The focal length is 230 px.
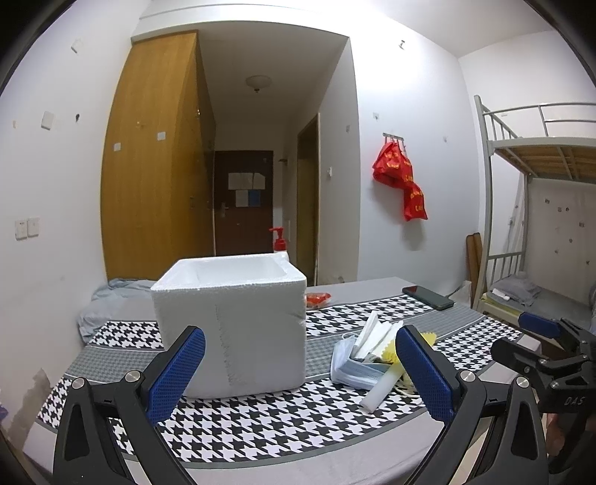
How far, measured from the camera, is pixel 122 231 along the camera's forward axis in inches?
47.90

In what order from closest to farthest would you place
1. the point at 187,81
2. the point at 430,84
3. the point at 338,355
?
1. the point at 338,355
2. the point at 187,81
3. the point at 430,84

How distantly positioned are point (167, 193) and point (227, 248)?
2.668m

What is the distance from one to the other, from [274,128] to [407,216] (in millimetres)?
3174

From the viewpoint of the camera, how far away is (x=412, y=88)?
1.431 m

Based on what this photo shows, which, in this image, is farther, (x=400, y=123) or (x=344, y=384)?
(x=400, y=123)

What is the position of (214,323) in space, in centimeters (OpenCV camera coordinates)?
(-9.8, 7.3, 24.3)

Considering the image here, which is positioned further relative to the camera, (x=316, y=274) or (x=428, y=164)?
(x=316, y=274)

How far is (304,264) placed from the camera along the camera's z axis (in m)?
3.136

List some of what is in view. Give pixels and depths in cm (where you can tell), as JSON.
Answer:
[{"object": "grey cloth", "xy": [111, 298], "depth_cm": 104.9}, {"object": "white foam box", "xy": [230, 328], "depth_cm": 25.0}, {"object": "blue face mask", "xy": [353, 367], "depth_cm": 28.6}, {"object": "bunk bed", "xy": [526, 222]}]

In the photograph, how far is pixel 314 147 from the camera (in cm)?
247.3

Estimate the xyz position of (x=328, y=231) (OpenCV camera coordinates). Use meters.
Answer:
(0.267, -0.259, 2.102)

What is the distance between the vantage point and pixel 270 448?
18.4 centimetres

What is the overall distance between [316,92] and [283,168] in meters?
1.755

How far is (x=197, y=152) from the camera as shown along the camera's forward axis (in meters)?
2.067

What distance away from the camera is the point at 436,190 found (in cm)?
167.7

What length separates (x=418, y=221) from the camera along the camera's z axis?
5.493ft

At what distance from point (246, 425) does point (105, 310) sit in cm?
123.6
